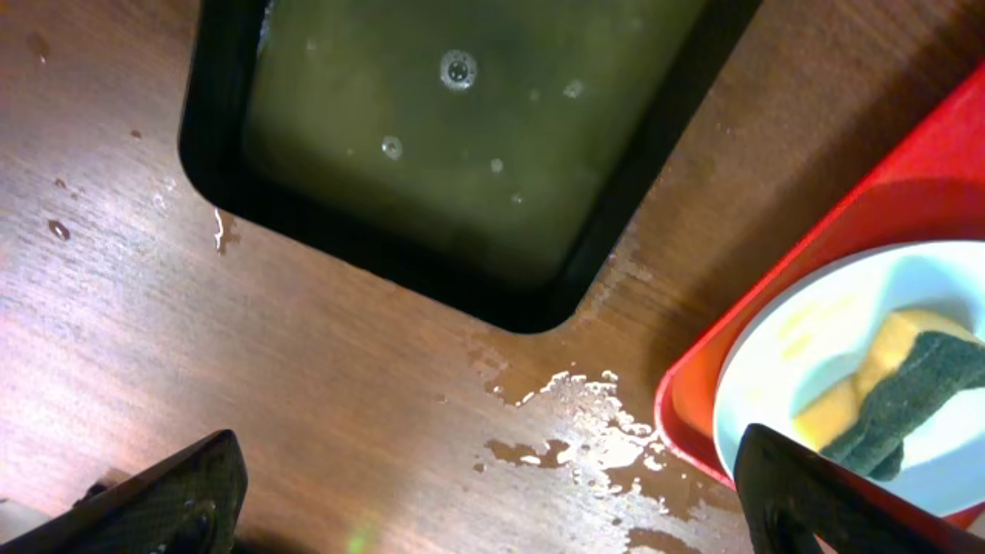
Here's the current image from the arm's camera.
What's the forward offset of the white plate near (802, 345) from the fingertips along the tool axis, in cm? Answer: roughly 16.0 cm
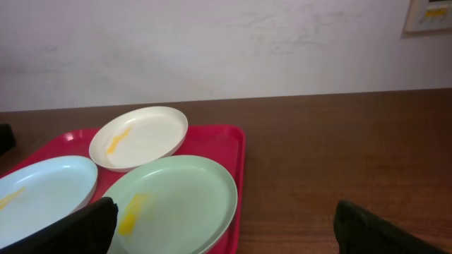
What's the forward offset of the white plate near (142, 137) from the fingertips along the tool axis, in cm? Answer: roughly 34.2 cm
